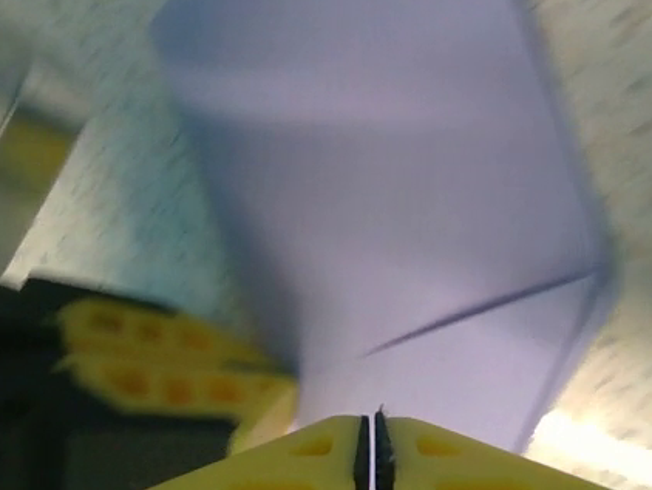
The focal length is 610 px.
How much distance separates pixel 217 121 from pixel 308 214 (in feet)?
0.132

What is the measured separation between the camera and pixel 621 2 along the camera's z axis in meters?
0.109

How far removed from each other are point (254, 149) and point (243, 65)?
2.3 centimetres

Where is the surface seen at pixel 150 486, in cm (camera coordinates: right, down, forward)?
(-3.4, 4.7, 12.3)

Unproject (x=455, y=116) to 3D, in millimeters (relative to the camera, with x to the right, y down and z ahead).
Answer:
(29, -28, 131)

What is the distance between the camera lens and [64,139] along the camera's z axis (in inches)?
3.88

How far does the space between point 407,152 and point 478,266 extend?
31 mm

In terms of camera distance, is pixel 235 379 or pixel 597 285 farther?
pixel 235 379

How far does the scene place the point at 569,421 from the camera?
127mm

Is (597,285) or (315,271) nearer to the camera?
(597,285)

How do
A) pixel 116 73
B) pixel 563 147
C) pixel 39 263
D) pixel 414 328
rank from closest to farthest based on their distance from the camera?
1. pixel 563 147
2. pixel 414 328
3. pixel 116 73
4. pixel 39 263

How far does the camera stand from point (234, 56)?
166 mm

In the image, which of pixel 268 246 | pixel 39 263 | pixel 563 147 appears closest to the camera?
pixel 563 147

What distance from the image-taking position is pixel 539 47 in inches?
4.67

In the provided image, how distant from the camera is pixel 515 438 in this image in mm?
134

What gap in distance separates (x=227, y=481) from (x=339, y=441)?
1.6cm

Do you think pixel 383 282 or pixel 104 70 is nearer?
pixel 383 282

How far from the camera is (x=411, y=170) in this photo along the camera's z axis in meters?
0.139

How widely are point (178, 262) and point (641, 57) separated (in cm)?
13.9

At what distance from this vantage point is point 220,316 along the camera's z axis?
0.183m

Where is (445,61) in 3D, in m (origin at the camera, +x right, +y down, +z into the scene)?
(0.027, -0.041, 0.131)

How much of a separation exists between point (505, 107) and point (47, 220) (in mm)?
175

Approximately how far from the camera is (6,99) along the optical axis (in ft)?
0.288
